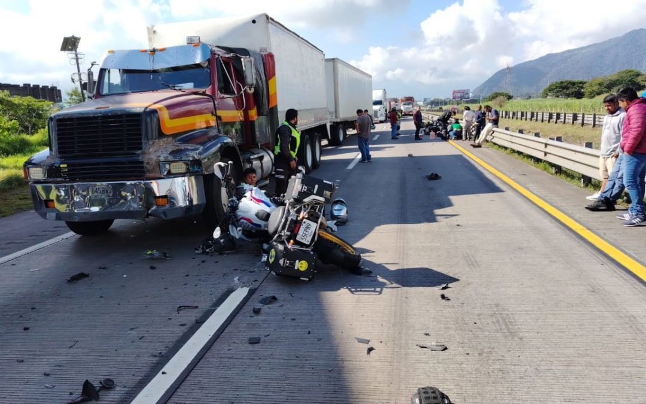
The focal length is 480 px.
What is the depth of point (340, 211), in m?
7.074
